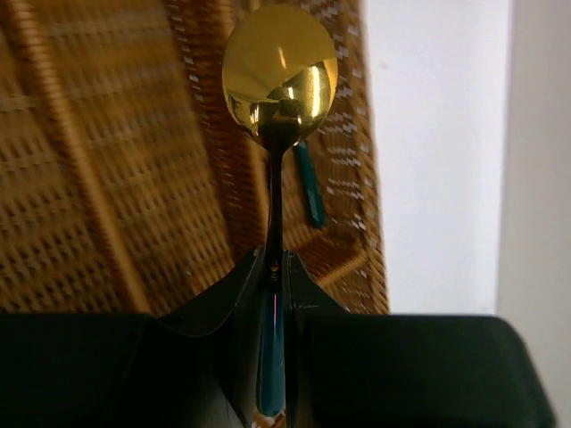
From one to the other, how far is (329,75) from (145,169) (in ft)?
0.467

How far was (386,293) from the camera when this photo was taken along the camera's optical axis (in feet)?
1.024

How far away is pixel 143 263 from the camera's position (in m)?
0.228

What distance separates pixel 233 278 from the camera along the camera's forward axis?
0.349ft

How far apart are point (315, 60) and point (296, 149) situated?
0.168m

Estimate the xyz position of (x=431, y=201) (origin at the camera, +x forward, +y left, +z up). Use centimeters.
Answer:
(44.2, -18.5, 2.1)

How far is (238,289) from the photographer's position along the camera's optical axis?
9.8 centimetres

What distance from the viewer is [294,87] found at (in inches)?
4.65

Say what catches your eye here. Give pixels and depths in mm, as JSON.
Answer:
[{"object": "glossy oval gold spoon", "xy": [278, 75], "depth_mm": 117}, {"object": "woven wicker tray", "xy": [108, 178], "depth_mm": 206}]

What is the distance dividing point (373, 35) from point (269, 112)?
0.255 metres

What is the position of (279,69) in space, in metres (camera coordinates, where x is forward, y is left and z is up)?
(0.117, 0.002, 0.049)

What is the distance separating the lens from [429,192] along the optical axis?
1.428 ft

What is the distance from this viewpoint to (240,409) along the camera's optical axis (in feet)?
0.278

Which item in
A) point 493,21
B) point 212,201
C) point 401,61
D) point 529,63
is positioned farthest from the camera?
point 529,63

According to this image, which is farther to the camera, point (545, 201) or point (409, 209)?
point (545, 201)

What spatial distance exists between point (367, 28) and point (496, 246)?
465 millimetres

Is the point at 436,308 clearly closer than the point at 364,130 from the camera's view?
No

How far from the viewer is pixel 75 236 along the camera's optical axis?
201mm
